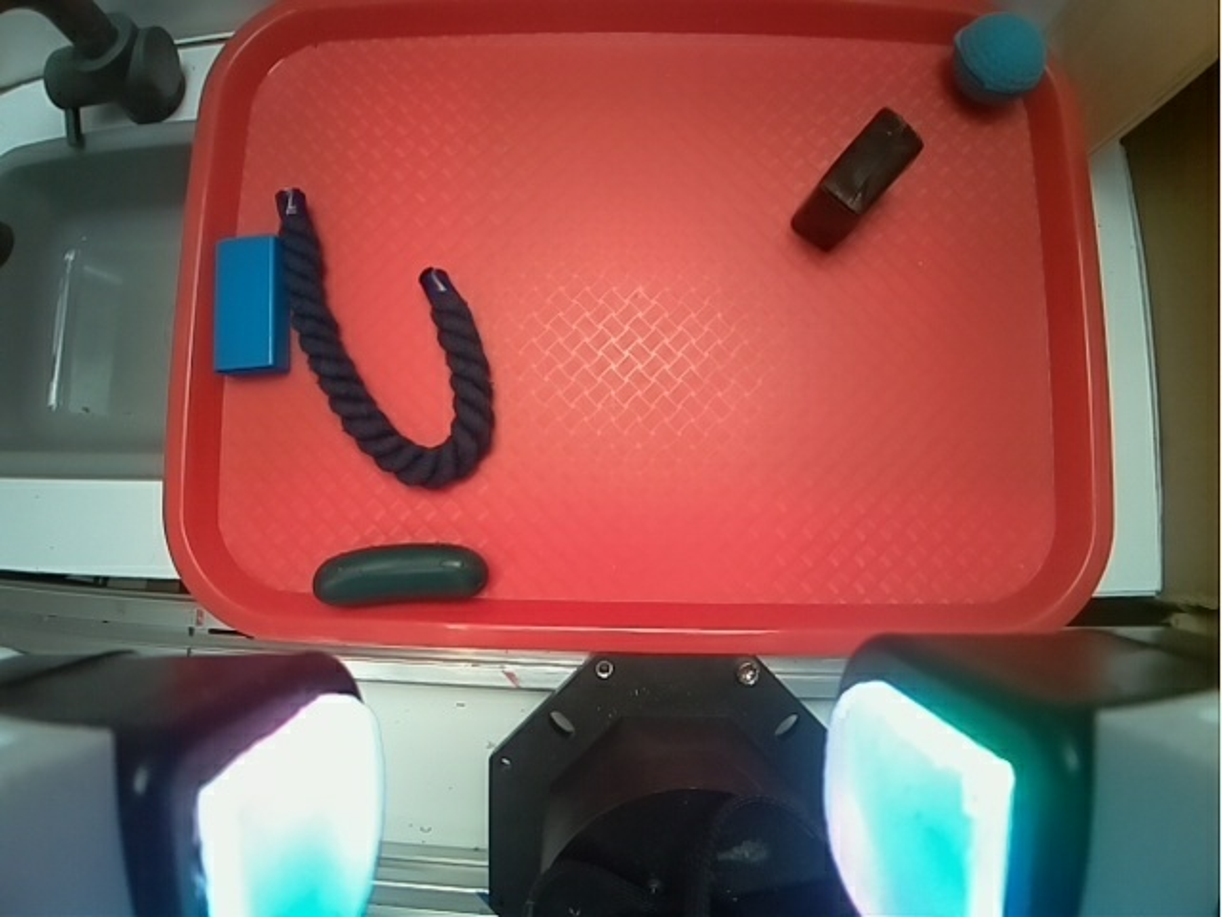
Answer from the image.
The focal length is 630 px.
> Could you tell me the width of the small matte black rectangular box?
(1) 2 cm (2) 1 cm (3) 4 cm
(1)
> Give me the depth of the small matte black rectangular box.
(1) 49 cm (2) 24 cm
(2)
